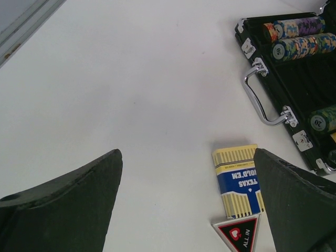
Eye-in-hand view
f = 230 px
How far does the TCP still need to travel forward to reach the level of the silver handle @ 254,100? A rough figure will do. 8 in
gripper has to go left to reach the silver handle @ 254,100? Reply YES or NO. NO
